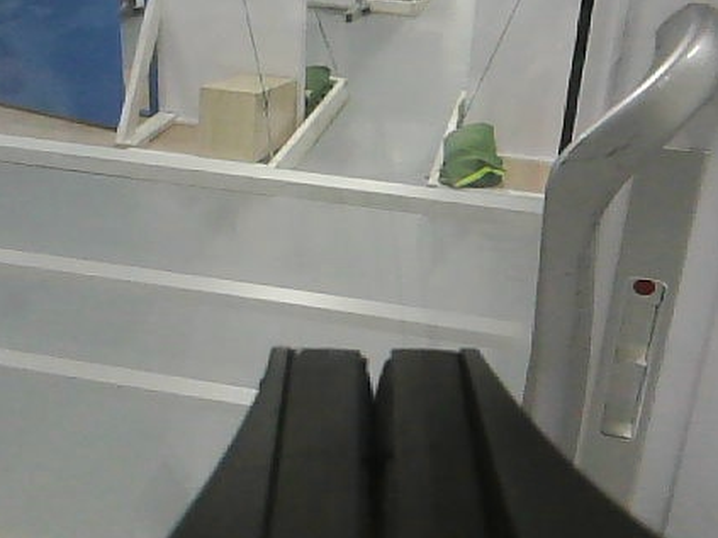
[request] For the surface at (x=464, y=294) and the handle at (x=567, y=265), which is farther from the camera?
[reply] the surface at (x=464, y=294)
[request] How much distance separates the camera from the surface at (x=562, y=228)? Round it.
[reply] 32 cm
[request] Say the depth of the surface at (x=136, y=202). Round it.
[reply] 42 cm
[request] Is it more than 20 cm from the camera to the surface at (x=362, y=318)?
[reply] yes
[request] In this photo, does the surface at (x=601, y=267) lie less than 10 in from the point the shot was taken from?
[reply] no
